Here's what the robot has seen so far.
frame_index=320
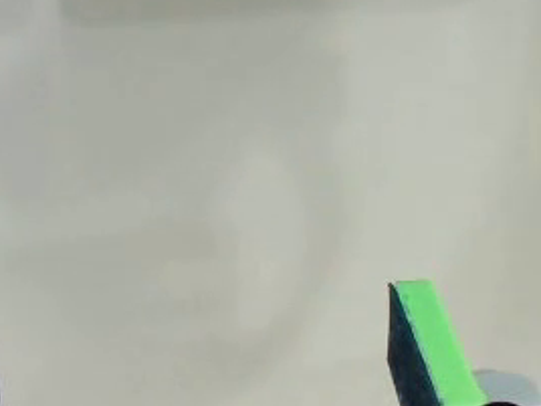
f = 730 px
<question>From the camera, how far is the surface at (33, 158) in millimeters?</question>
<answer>301 millimetres</answer>
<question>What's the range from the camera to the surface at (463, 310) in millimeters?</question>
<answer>362 millimetres</answer>
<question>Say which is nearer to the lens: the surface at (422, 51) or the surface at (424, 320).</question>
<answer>the surface at (424, 320)</answer>
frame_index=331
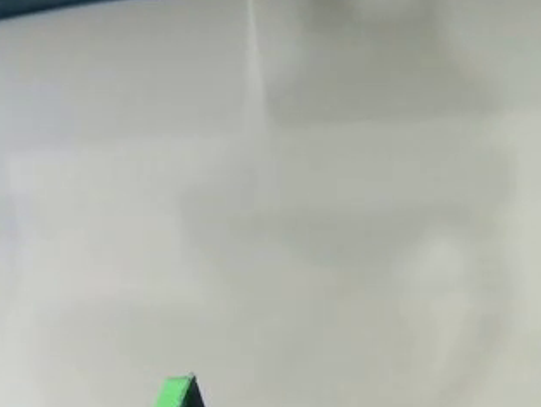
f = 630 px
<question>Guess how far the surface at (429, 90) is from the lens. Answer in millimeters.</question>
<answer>286 millimetres</answer>
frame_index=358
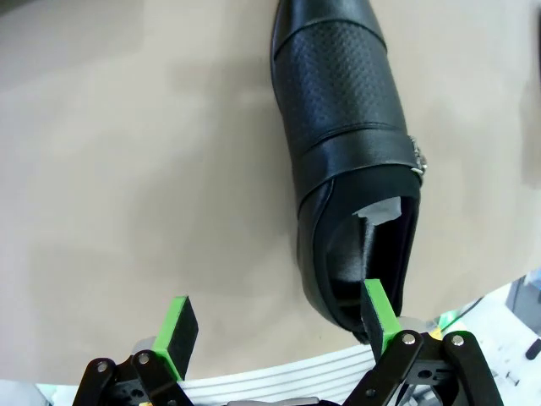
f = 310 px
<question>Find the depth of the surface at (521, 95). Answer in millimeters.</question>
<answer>260 millimetres</answer>
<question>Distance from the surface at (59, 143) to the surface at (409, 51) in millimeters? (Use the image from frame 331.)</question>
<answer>182 millimetres</answer>
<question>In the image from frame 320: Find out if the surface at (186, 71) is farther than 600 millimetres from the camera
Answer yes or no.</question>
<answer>no</answer>
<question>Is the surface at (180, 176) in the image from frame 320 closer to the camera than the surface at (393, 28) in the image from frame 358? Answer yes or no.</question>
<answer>no</answer>
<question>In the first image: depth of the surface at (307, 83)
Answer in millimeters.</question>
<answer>307 millimetres</answer>
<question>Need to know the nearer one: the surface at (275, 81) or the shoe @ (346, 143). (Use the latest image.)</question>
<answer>the shoe @ (346, 143)</answer>
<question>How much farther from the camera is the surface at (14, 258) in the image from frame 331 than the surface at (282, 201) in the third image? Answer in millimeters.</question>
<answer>94 millimetres</answer>
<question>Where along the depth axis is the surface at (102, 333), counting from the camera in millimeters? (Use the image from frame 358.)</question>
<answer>251 millimetres</answer>
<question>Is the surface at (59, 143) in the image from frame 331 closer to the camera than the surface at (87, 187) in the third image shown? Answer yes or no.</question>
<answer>no</answer>
